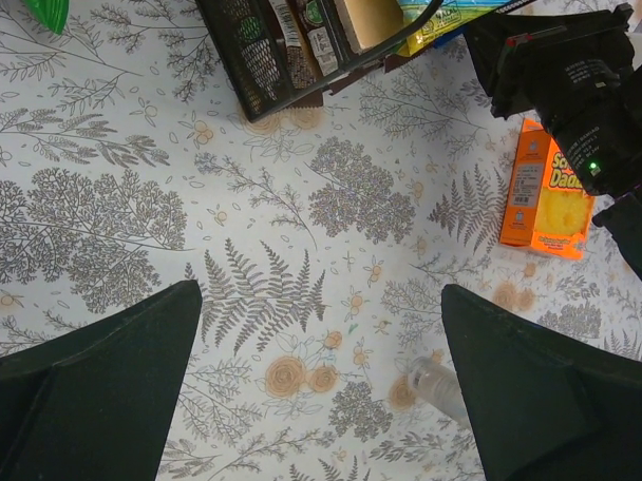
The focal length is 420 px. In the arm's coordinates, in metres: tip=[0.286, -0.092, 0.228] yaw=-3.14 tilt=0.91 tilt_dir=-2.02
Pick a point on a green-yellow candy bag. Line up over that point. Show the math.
Green-yellow candy bag: pixel (46, 1)
Spot straight below the gripper: (195, 244)
Error right in the picture ≈ -0.091 m
Error up in the picture ≈ 0.149 m
Picture right, in the arm's axes = (cos(yaw), sin(yaw)) = (cos(-3.14), sin(-3.14)) = (-1.000, -0.002)
Picture up, in the arm's axes = (-sin(yaw), cos(yaw)) = (0.002, -1.000)
Move = error right × picture right + error up × picture up = -0.091 × (-1.000, -0.002) + 0.149 × (0.002, -1.000) = (0.091, -0.149) m
Target = tip + move = (0.286, -0.092) + (0.091, -0.149) = (0.377, -0.241) m
Distance to move = √(0.091² + (-0.149)²) = 0.175 m
Lined up before the move (within 0.02 m)? 0.175 ≥ 0.02, so no
